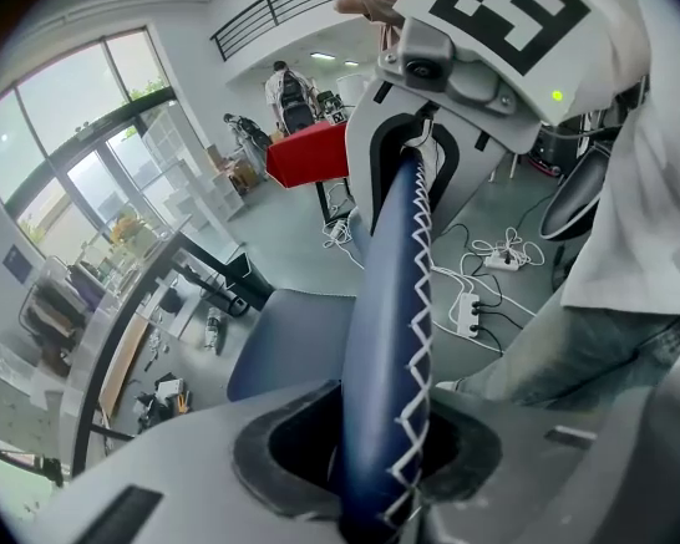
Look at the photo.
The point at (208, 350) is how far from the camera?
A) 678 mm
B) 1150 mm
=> B) 1150 mm
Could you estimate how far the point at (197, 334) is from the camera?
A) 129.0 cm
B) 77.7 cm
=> A) 129.0 cm
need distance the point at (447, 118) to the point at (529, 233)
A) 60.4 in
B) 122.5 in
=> A) 60.4 in
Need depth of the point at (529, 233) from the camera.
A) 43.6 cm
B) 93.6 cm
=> B) 93.6 cm
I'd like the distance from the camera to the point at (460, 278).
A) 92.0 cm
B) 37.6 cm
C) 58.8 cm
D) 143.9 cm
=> A) 92.0 cm
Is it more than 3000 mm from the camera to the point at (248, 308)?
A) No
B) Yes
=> A) No
